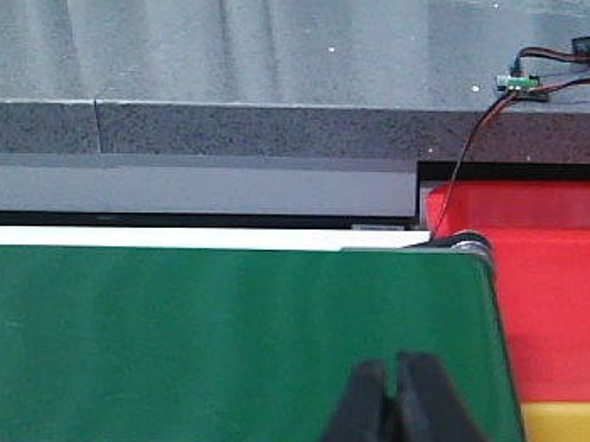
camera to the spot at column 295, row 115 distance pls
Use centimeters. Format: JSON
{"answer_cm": 56.6}
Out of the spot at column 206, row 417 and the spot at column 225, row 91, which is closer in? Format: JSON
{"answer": "spot at column 206, row 417"}
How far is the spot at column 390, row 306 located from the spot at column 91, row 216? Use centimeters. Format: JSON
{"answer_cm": 32.4}
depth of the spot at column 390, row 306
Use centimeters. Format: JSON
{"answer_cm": 37.2}
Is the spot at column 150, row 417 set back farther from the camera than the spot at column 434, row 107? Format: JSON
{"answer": false}
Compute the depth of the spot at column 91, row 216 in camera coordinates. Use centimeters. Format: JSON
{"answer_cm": 63.0}
